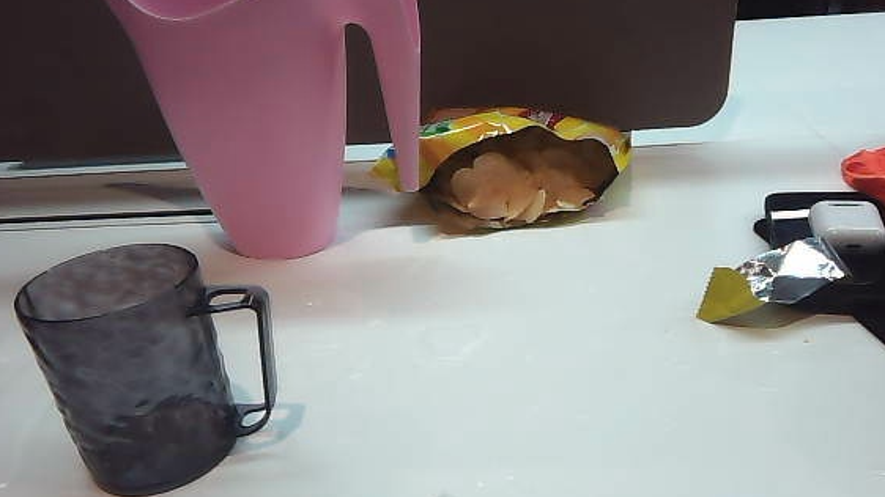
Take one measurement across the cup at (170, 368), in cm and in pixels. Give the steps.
True span ~ 11.9 cm
Endpoints: (116, 247), (214, 468)
Span in the image = sqrt((214 - 116)**2 + (468 - 247)**2) = 242 px
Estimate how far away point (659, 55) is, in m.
0.689
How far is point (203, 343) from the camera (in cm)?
33.3
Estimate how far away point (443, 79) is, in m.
0.709
